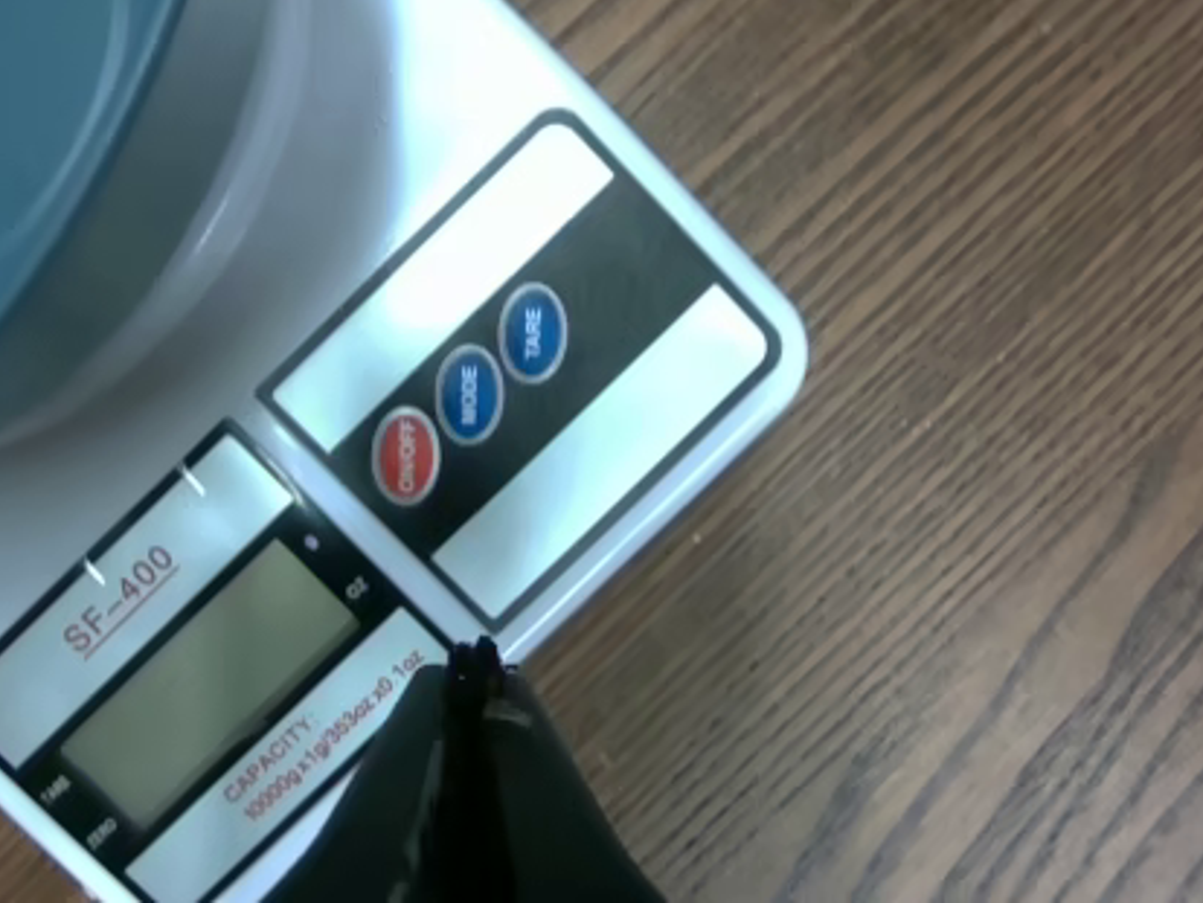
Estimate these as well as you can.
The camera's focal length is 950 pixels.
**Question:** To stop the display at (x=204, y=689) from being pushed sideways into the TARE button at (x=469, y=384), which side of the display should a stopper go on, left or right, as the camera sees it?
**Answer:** right

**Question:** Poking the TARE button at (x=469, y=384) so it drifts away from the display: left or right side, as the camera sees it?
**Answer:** left

